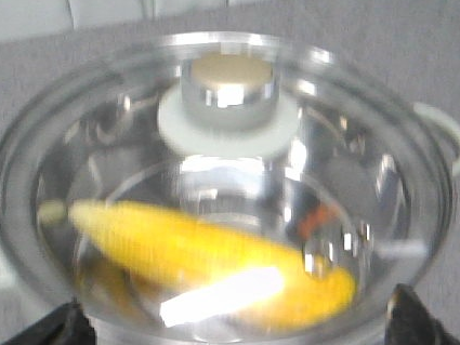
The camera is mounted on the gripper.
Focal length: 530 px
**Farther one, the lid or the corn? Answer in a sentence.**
In this photo, of the lid and the corn, the more distant one is the lid.

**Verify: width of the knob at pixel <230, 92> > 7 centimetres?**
no

